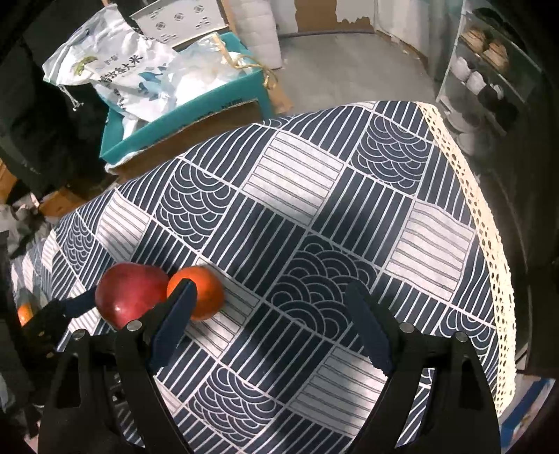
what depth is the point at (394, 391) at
4.2 centimetres

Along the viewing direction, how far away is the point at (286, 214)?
19.2 centimetres

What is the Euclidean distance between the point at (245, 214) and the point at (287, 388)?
16.1 centimetres

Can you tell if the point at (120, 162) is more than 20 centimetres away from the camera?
Yep

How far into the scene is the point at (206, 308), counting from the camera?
15.2 centimetres

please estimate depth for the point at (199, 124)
34.4 centimetres

